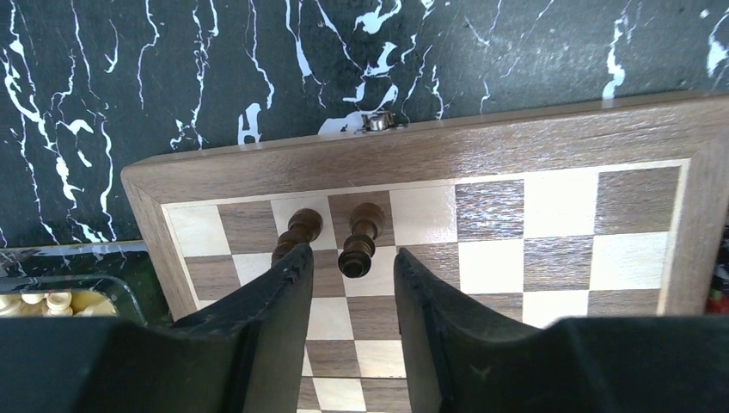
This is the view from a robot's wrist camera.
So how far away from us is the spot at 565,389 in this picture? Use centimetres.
Approximately 3.3 centimetres.

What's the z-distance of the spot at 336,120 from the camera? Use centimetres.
Around 19.4 centimetres.

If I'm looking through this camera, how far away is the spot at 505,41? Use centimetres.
Estimated at 16.8 centimetres.

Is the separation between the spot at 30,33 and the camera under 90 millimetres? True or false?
false

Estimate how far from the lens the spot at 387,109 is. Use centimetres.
The spot at 387,109 sits about 18.8 centimetres away.

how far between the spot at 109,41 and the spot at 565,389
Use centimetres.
24.9 centimetres or so.

